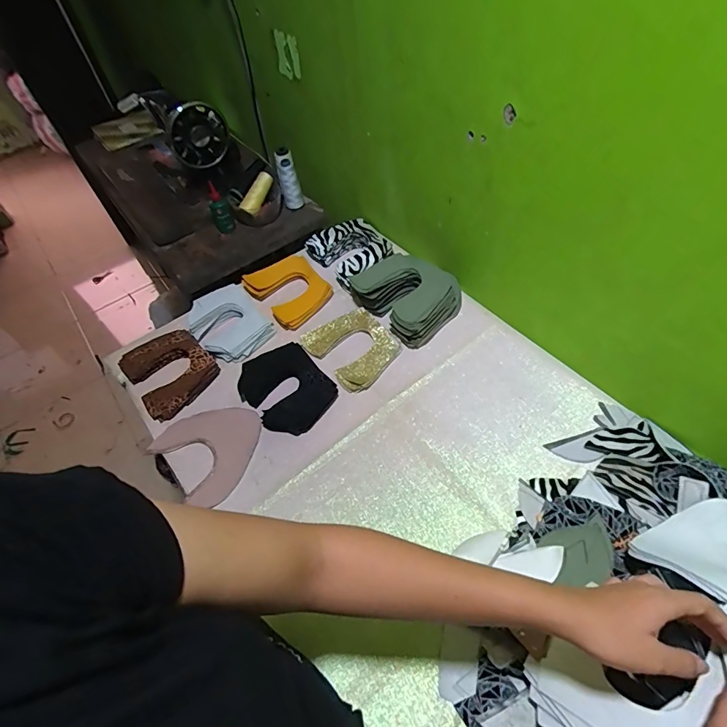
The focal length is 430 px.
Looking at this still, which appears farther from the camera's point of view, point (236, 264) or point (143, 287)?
point (143, 287)

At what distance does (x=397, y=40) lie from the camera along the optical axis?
2.155ft

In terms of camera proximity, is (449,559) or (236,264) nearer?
(449,559)

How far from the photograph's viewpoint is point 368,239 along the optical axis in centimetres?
90.8

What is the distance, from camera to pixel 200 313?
0.835 meters

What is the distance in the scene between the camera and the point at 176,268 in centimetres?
105.4

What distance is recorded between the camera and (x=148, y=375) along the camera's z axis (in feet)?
2.606

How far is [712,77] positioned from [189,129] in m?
0.961

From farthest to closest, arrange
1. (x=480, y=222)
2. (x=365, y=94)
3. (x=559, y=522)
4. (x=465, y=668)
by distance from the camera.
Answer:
1. (x=365, y=94)
2. (x=480, y=222)
3. (x=559, y=522)
4. (x=465, y=668)

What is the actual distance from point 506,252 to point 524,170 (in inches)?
5.09

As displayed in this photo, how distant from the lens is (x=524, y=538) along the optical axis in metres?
0.555

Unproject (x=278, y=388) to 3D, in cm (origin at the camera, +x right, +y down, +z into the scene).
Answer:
(-14.7, 4.3, 74.5)

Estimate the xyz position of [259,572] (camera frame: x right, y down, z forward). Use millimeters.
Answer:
(-68, 137, 283)

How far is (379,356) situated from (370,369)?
0.033 meters

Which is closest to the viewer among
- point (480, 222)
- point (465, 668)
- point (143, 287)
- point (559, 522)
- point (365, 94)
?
point (465, 668)

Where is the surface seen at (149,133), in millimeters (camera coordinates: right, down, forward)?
(-687, -740, 1387)

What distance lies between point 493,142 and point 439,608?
0.586 m

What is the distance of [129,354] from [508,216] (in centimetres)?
69.2

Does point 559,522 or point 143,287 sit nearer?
point 559,522

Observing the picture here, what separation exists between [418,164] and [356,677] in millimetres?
796

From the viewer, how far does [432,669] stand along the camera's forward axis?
493 mm

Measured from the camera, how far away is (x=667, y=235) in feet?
1.618

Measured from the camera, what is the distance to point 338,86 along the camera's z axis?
89.2cm
